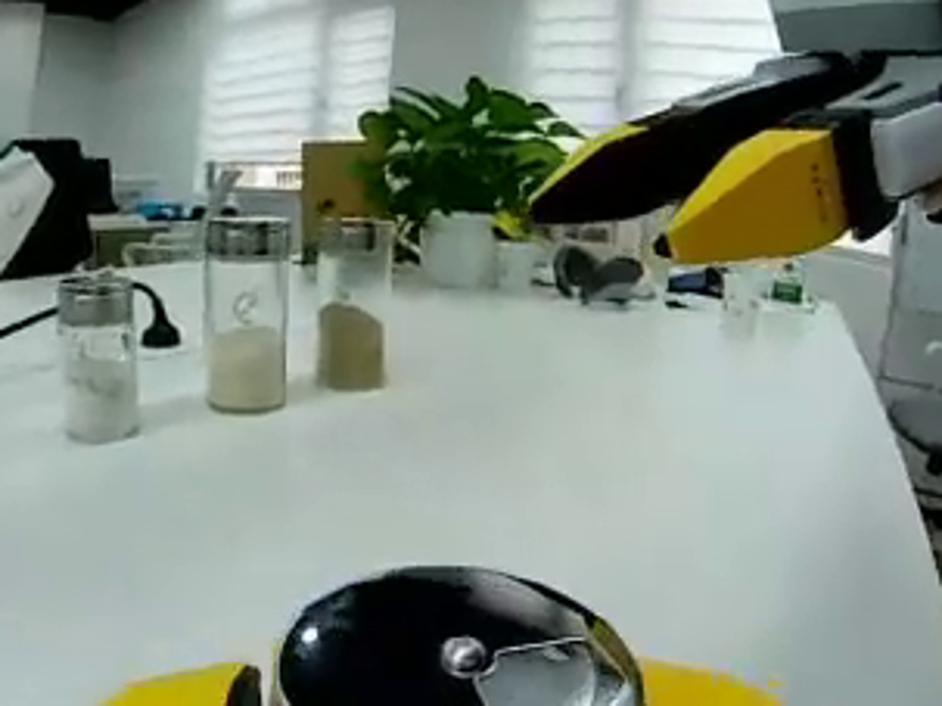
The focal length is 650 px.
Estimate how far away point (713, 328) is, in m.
0.963
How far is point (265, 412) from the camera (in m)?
0.411
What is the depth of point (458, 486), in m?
0.330
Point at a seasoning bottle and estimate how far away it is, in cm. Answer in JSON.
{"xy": [244, 247], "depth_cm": 37.7}
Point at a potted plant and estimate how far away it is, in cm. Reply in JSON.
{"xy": [452, 169], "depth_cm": 102.1}
